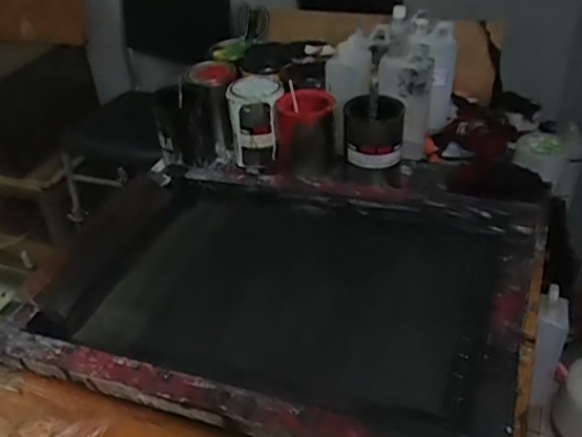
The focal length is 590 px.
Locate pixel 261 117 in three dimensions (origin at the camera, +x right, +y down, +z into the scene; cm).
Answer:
(-5.4, -18.2, 105.2)

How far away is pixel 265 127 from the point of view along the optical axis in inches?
41.55

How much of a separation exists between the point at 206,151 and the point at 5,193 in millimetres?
832

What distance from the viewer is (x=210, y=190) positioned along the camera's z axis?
1.012 m

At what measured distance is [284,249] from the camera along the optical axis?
957mm

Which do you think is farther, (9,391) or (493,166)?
(493,166)

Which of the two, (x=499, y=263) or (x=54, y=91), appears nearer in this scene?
(x=499, y=263)

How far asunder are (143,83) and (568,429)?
1.368 m

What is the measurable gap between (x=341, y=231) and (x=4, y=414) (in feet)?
1.735

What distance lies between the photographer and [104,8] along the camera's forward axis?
4.957 ft

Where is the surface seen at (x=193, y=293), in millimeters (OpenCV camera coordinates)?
(-155, 120, 937)

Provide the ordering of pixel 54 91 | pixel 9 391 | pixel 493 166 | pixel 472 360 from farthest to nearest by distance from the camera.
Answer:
pixel 54 91, pixel 493 166, pixel 9 391, pixel 472 360

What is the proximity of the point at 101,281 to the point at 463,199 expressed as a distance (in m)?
0.561

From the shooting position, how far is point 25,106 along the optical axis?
1.495 metres

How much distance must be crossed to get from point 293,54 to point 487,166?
0.432m

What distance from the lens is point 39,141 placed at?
153.0 cm

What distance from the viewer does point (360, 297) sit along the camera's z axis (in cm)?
88.3

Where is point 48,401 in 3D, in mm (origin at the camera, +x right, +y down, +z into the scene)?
(-301, 228, 728)

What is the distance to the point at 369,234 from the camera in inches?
35.91

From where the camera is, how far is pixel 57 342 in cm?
75.9

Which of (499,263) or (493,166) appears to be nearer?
(499,263)

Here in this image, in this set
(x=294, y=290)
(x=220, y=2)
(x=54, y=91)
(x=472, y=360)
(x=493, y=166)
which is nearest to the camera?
(x=472, y=360)

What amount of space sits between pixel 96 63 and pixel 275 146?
0.796m
